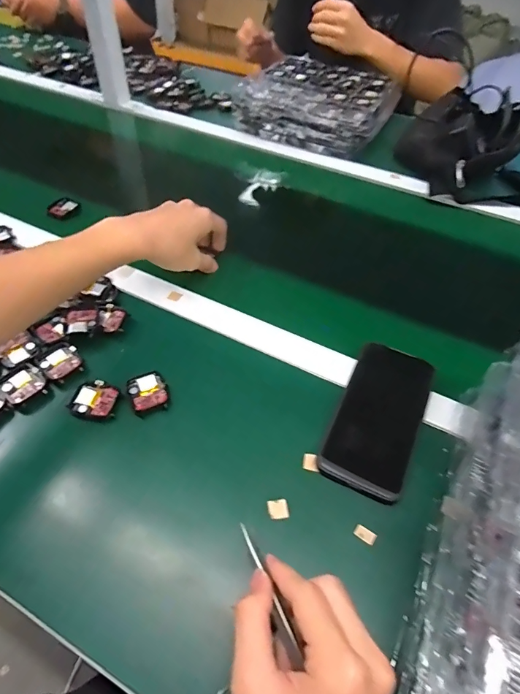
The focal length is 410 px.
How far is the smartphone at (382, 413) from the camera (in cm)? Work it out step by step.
Opposite edges: (408, 355), (352, 489)
Real size across the line of sight ≈ 13.9 cm
Size in the image = √((408 - 352)² + (489 - 355)²) = 145 px
Distance from the camera = focal length · real size / size in the image = 410 · 13.9 / 145 = 39.3 cm
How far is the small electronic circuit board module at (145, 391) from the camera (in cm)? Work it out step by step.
Opposite edges: (129, 399), (168, 386)
Real size across the line of sight ≈ 4.1 cm
Size in the image = √((168 - 129)² + (399 - 386)²) = 41 px
Distance from the camera = focal length · real size / size in the image = 410 · 4.1 / 41 = 41.0 cm
